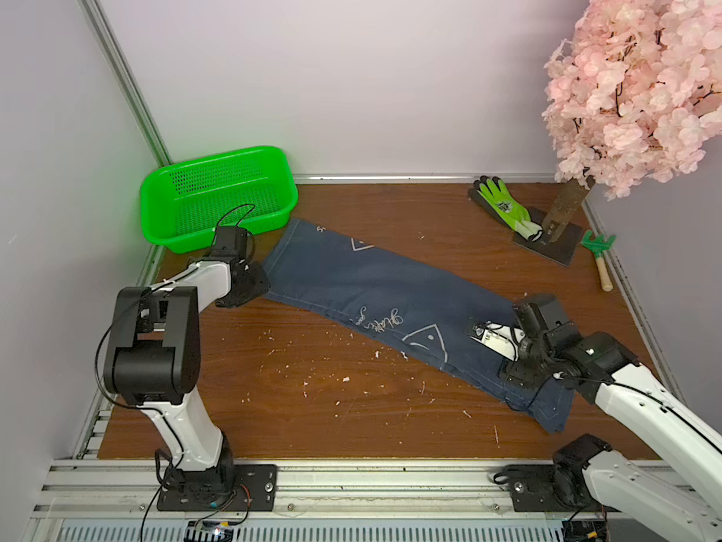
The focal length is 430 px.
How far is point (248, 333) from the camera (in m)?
0.939
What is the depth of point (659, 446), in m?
0.484
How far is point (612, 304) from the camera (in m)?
0.981
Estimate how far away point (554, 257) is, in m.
1.061
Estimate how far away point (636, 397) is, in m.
0.503
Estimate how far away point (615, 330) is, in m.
0.951
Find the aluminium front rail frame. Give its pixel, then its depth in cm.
(318, 502), 74.3 cm
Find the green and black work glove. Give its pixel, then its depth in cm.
(522, 222), 110.4 cm
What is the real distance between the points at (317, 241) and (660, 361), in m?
0.823
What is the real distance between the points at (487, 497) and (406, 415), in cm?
18.6
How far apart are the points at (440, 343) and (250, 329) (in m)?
0.412
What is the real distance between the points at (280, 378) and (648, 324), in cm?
84.6
